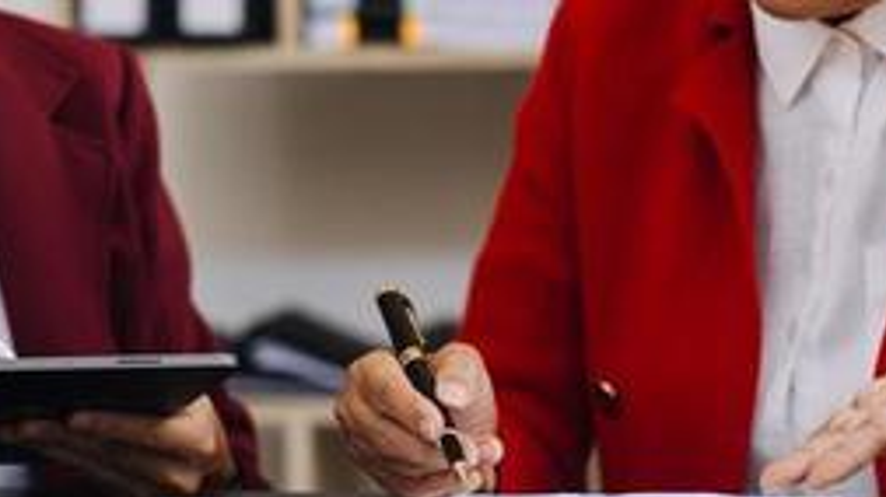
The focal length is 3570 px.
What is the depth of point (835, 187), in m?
2.068
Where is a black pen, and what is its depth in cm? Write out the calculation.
Position in the image: (418, 369)
Endpoints: (386, 292), (467, 481)
Size in pixels = √((467 − 386)² + (481 − 292)²) = 206 px
Real size ≈ 11.2 cm
Depth = focal length × real size ÷ size in pixels = 3570 × 11.2 ÷ 206 = 194.1 cm
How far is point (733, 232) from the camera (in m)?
2.090
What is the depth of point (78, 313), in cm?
217.9
